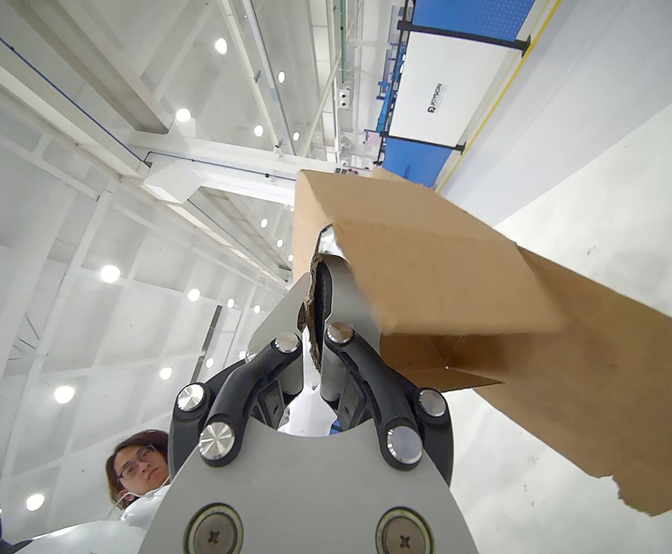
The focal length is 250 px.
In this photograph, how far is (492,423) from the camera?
0.38 m

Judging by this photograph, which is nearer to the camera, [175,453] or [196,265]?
[175,453]

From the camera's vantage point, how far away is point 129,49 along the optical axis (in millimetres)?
2369

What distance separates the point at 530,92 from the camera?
6.159 feet

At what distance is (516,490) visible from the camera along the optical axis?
0.935ft

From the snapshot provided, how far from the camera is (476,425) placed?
421mm

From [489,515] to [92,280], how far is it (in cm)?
379.1

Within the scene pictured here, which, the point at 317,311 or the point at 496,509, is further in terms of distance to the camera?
the point at 496,509

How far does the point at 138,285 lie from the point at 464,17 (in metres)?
4.62

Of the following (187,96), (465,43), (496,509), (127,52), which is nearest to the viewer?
(496,509)

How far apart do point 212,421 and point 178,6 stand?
14.536 feet

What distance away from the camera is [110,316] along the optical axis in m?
3.09

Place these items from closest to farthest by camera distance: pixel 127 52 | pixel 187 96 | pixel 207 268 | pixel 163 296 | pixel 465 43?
pixel 465 43 < pixel 127 52 < pixel 187 96 < pixel 163 296 < pixel 207 268

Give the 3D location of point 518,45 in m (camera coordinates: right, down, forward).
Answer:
(1.787, -2.015, 1.928)

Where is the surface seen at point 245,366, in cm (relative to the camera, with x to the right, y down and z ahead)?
(-2.3, 3.0, 7.9)

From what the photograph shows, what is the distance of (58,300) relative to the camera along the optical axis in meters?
2.51

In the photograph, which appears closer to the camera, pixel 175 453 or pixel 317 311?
pixel 175 453

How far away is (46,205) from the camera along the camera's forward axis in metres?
2.28

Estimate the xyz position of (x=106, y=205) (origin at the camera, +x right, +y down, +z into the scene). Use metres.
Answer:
(-2.384, -0.744, 2.750)

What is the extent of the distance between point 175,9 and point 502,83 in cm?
372.3

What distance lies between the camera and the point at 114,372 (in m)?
3.26

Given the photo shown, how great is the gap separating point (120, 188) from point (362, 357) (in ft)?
12.32

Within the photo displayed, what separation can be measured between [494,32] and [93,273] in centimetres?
471.8
